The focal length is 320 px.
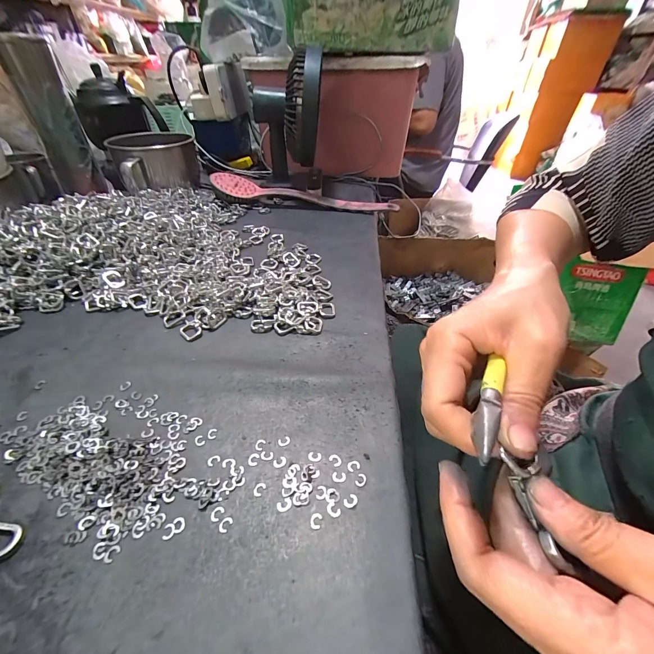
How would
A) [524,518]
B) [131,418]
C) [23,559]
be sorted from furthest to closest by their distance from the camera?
[131,418], [23,559], [524,518]

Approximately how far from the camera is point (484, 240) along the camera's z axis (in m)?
0.669

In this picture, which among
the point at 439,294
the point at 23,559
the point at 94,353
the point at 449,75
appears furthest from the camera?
the point at 449,75

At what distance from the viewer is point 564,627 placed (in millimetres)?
103

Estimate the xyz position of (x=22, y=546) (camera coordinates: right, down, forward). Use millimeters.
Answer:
(-163, 117, 168)

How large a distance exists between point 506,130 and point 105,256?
57.62 inches

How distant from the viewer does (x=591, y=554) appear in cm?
12.2

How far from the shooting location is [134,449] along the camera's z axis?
20.7 centimetres

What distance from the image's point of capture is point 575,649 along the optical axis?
9.9cm

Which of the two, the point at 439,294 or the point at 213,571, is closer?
the point at 213,571

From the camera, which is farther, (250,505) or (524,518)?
(250,505)

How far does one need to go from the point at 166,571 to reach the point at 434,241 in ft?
2.159

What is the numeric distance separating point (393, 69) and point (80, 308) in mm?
631

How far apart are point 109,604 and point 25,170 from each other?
63.0 cm

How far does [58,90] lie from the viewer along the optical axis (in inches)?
17.47

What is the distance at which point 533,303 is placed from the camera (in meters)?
0.170

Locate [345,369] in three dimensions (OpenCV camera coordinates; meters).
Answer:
(0.015, 0.035, 0.264)

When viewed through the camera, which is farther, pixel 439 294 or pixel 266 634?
pixel 439 294

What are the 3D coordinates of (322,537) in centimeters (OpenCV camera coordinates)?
(-0.3, 11.5, 17.2)

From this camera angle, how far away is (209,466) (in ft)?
0.662

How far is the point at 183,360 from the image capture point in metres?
0.268

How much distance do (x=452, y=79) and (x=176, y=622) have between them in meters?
1.608

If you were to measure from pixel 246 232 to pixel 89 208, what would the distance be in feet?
0.634
